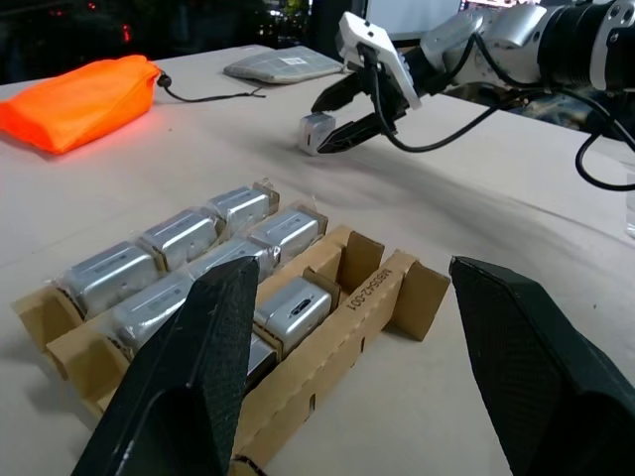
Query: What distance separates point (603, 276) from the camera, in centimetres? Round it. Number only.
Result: 32
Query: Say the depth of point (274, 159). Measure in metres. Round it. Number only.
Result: 0.43
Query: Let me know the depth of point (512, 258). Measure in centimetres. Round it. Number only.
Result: 33
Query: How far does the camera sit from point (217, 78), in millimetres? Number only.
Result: 656
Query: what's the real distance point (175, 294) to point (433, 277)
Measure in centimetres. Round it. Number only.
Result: 14
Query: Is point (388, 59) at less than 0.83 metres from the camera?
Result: Yep
